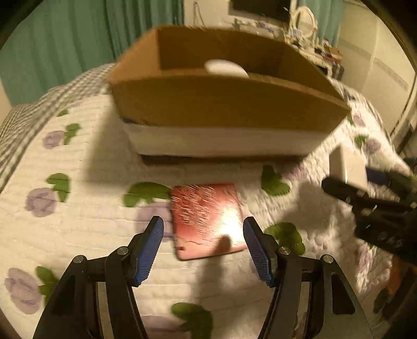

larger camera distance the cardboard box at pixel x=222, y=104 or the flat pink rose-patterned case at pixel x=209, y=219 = the flat pink rose-patterned case
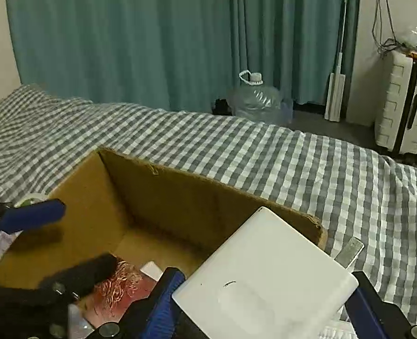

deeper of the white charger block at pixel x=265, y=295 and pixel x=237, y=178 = pixel x=237, y=178
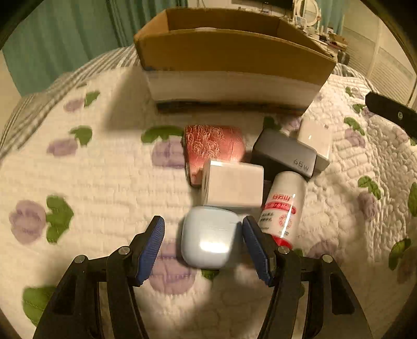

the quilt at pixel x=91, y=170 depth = 13.8 cm
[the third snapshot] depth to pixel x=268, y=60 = 11.5 cm
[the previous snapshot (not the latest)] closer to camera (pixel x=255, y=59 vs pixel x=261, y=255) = pixel x=261, y=255
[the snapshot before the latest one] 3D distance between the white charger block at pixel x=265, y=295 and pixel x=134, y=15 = 148.5 cm
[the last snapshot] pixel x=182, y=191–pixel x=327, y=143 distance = 17.5 cm
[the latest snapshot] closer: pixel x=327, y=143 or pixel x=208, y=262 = pixel x=208, y=262
